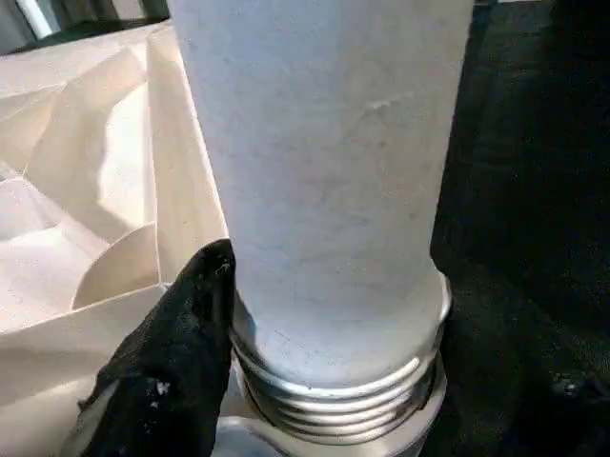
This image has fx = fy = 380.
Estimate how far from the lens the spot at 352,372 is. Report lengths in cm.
7.3
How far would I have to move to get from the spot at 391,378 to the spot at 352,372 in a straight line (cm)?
0.8
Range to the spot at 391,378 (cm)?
7.4
